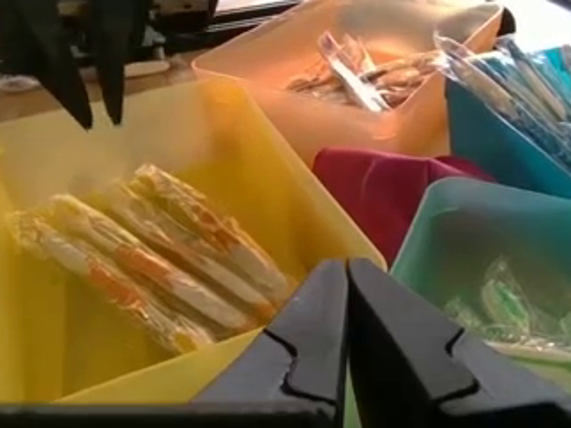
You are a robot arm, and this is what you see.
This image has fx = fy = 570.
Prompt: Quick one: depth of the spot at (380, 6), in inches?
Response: It's roughly 23.8 in from the lens.

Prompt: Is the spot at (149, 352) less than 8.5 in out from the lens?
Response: Nope

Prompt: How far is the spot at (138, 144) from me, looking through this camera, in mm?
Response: The depth is 435 mm.

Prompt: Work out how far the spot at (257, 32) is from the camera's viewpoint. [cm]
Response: Its depth is about 51.7 cm.

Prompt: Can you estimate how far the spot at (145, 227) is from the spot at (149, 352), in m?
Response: Looks like 0.104 m.

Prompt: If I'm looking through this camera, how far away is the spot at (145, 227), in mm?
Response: 390 mm from the camera.

